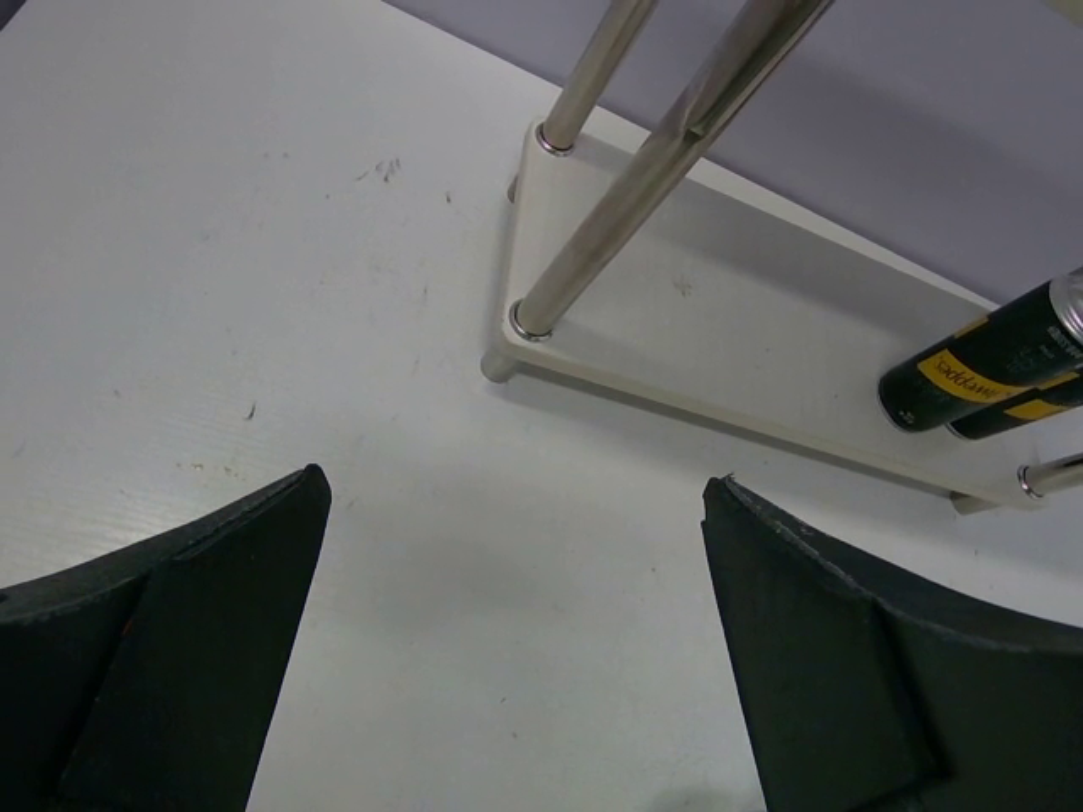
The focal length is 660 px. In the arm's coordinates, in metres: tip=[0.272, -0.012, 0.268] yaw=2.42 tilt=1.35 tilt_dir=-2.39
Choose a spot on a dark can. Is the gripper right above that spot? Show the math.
Dark can: pixel (1028, 342)
Going straight down, the gripper lands at: (340, 629)
Error right in the image ≈ 0.370 m
Error up in the image ≈ 0.174 m
Image right, in the arm's axes = (cos(yaw), sin(yaw)) = (cos(2.42), sin(2.42)) = (-0.751, 0.661)
Image up, in the arm's axes = (-sin(yaw), cos(yaw)) = (-0.661, -0.751)
Move = error right × image right + error up × image up = 0.370 × (-0.751, 0.661) + 0.174 × (-0.661, -0.751) = (-0.393, 0.114) m
New position = tip + move = (0.272, -0.012) + (-0.393, 0.114) = (-0.121, 0.102) m
Length of the move = √((-0.393)² + 0.114²) = 0.409 m
Lined up (within 0.02 m)? 0.409 ≥ 0.02, so no
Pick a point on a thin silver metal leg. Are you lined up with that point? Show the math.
Thin silver metal leg: pixel (765, 32)
Going straight down, the gripper lands at: (340, 629)
Error right in the image ≈ 0.076 m
Error up in the image ≈ 0.167 m
Image right, in the arm's axes = (cos(yaw), sin(yaw)) = (cos(2.42), sin(2.42)) = (-0.751, 0.661)
Image up, in the arm's axes = (-sin(yaw), cos(yaw)) = (-0.661, -0.751)
Move = error right × image right + error up × image up = 0.076 × (-0.751, 0.661) + 0.167 × (-0.661, -0.751) = (-0.167, -0.075) m
New position = tip + move = (0.272, -0.012) + (-0.167, -0.075) = (0.105, -0.087) m
Length of the move = √((-0.167)² + (-0.075)²) = 0.183 m
Lined up (within 0.02 m)? 0.183 ≥ 0.02, so no
